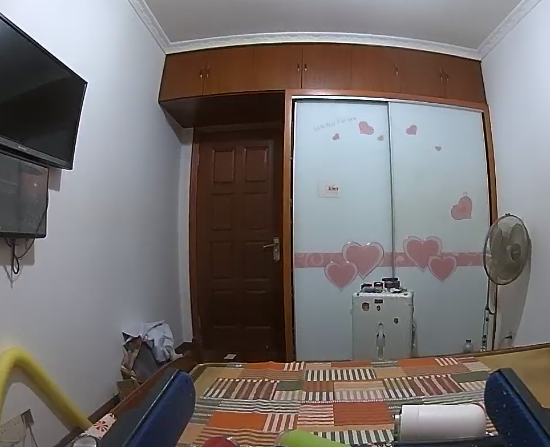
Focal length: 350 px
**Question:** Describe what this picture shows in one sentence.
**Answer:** A bedroom with a colourful patchwork cover in the foreground, a wooden door and a sliding-door wardrobe decorated with hearts at the back, and a screen on the left wall.

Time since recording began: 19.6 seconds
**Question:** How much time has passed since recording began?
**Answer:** 19.6 seconds have passed since recording began.

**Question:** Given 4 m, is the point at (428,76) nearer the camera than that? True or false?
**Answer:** True.

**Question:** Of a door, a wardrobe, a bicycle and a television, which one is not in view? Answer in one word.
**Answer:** Bicycle

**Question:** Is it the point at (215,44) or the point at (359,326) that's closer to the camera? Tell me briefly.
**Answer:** The point at (359,326), I think.

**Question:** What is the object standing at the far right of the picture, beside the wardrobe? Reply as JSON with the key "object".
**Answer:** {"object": "standing fan"}

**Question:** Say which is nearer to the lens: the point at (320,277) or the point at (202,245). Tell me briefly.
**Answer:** The point at (320,277) is in front.

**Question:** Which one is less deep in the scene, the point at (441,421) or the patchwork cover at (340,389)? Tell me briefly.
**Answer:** That would be the point at (441,421).

